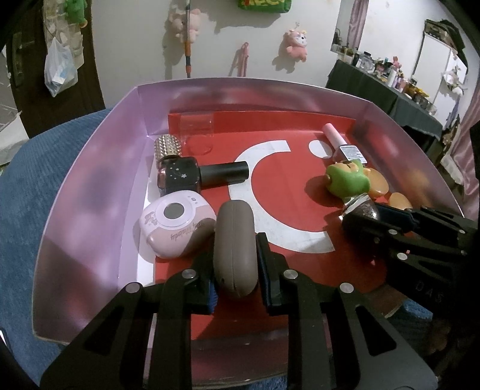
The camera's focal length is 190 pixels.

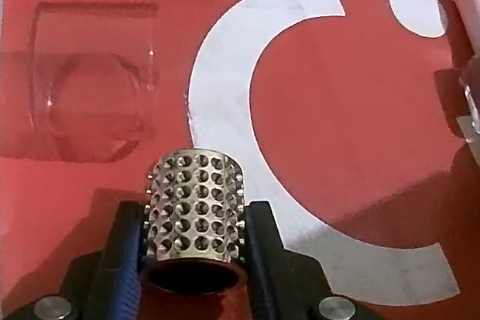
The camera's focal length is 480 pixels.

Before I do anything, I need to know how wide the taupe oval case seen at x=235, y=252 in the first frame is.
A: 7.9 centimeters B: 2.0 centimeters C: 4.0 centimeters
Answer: B
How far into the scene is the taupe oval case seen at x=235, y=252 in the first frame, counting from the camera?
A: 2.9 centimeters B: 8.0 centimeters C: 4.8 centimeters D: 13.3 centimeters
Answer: B
